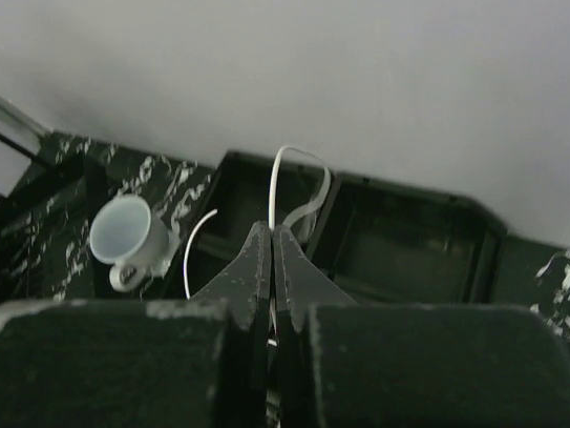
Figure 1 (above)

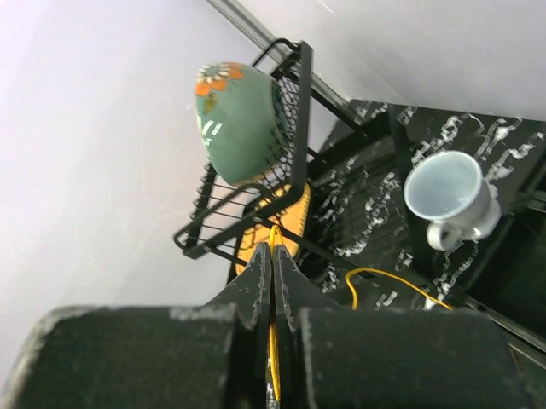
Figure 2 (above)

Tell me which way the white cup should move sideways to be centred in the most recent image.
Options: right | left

left

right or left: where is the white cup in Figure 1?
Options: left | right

left

